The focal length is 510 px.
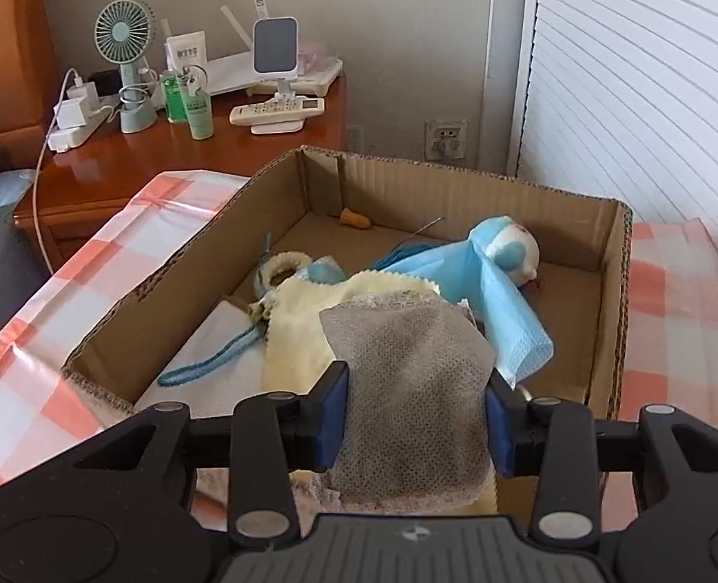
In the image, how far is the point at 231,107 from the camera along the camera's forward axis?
30.15 inches

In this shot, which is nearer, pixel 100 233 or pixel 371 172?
pixel 371 172

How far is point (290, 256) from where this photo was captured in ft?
1.172

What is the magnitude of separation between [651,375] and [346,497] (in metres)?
0.253

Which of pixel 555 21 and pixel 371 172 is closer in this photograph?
pixel 371 172

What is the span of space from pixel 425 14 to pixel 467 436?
2.941 feet

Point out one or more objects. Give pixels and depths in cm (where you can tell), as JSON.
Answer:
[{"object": "glossy wooden nightstand", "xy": [171, 157], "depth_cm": 66.3}, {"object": "grey mesh cloth", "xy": [413, 391]}, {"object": "pale blue stuffed toy", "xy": [506, 250], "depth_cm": 31.0}, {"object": "cardboard box", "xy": [612, 309]}, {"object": "small fan", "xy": [123, 34], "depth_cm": 65.6}]

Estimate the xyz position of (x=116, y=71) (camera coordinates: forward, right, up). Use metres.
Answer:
(0.785, -0.446, 0.381)

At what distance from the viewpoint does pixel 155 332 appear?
289mm

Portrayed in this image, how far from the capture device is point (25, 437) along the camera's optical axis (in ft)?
0.948

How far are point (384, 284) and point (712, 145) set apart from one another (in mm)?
334

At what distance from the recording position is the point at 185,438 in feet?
0.275

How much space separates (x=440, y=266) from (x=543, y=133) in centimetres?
64.2

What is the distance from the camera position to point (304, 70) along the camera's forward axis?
761 mm

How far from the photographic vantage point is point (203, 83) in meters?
0.642

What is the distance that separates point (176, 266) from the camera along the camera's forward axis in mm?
296

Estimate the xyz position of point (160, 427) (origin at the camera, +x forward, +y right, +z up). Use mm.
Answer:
(82, -34, -24)

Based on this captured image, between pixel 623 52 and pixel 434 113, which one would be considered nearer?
pixel 623 52
